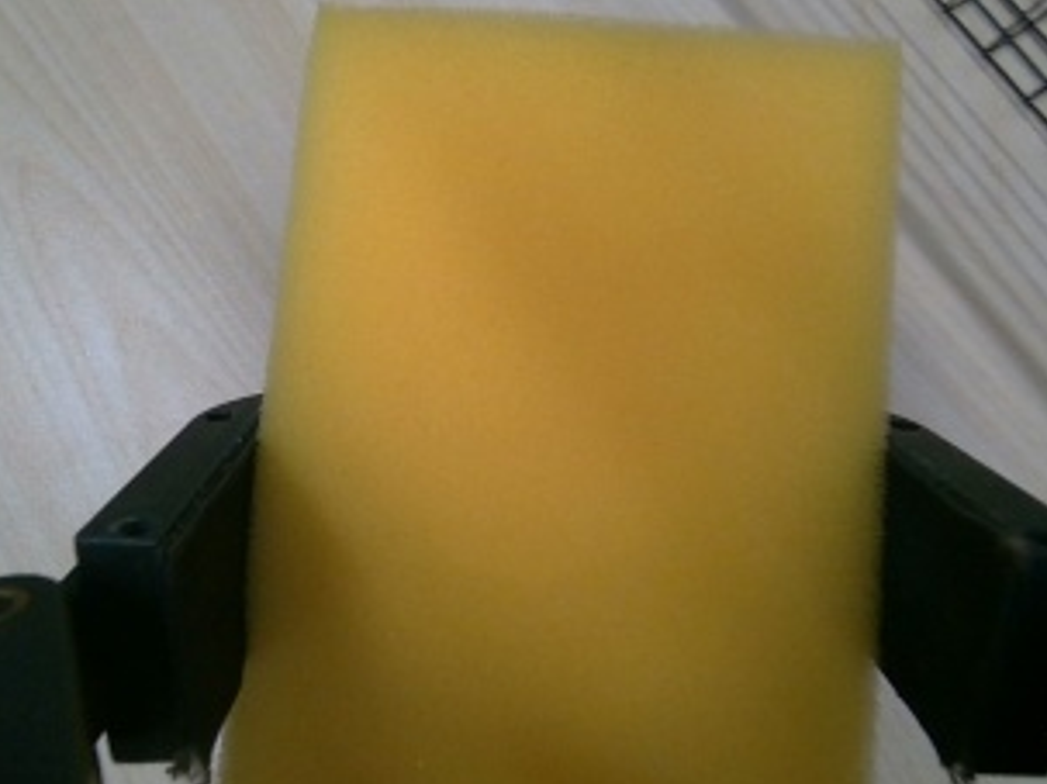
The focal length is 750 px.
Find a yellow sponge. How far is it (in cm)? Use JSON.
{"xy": [568, 492], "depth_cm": 8.0}
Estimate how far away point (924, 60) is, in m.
0.163
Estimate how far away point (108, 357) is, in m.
0.159
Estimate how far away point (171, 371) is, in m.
0.158
